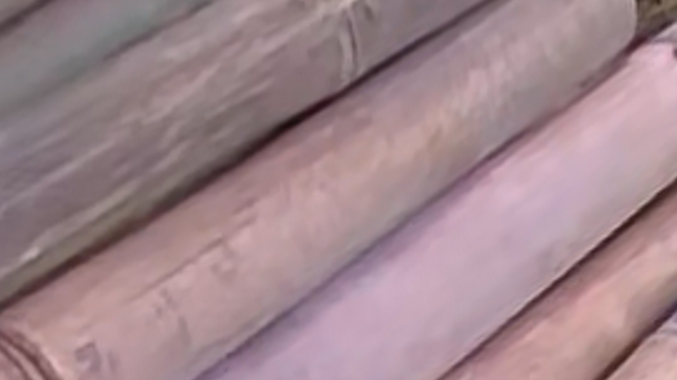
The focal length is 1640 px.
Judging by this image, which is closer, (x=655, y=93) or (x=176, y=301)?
(x=176, y=301)

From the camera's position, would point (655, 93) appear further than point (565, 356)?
Yes

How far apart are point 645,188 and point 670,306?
0.252 ft

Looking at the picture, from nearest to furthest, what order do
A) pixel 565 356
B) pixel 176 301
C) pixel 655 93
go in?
pixel 176 301 < pixel 565 356 < pixel 655 93

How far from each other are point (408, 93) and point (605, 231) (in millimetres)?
159

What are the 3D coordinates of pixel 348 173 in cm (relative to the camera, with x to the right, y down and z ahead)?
(0.5, -0.8, 81.0)

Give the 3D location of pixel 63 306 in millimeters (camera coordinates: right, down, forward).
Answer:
(-116, 49, 702)

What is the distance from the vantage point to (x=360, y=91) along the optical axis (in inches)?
33.69

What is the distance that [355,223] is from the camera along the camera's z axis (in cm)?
81.3

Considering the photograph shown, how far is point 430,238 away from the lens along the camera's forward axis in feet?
2.780

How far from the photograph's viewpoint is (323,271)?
0.799 m

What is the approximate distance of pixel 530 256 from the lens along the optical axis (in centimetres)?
89.6

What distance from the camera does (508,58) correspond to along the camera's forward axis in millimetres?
912

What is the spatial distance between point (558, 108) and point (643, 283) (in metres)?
0.112

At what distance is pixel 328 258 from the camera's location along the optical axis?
0.800m

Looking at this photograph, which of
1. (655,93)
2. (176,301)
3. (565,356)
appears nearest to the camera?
(176,301)

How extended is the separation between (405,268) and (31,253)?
0.207 meters

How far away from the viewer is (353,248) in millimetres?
812

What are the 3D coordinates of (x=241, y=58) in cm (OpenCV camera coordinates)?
(-4.7, -6.3, 79.7)

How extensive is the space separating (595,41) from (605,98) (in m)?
0.039

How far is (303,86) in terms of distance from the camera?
829 mm

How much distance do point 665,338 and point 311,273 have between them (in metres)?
0.209
